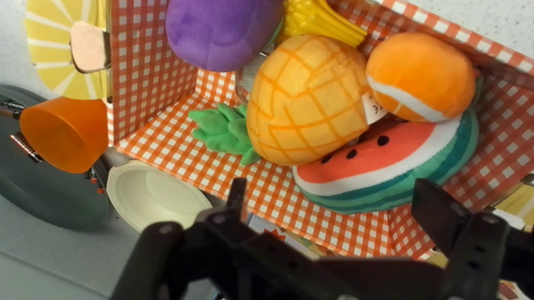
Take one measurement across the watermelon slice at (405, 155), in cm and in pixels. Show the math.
Real size ≈ 11.3 cm
Opposite edges: (316, 203), (476, 118)
Size in the image = √((476 - 316)² + (203 - 118)²) = 181 px
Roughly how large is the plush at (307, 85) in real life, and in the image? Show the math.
Real size ≈ 8.3 cm
Opposite edges: (307, 35), (307, 162)
Size in the image = 162 - 35 = 127 px
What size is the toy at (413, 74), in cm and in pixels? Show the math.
Real size ≈ 5.5 cm
Opposite edges: (371, 53), (469, 103)
Size in the image = √((469 - 371)² + (103 - 53)²) = 110 px
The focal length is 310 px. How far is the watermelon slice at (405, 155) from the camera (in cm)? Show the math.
Distance = focal length · real size / size in the image = 310 · 11.3 / 181 = 19.4 cm
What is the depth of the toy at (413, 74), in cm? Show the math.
Distance = focal length · real size / size in the image = 310 · 5.5 / 110 = 15.5 cm
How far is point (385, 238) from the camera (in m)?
0.263
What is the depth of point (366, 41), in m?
0.236
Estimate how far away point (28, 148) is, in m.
0.430
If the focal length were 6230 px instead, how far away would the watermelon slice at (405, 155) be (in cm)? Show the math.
Distance = focal length · real size / size in the image = 6230 · 11.3 / 181 = 388.9 cm
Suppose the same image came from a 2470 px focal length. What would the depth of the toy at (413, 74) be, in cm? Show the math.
Distance = focal length · real size / size in the image = 2470 · 5.5 / 110 = 123.5 cm
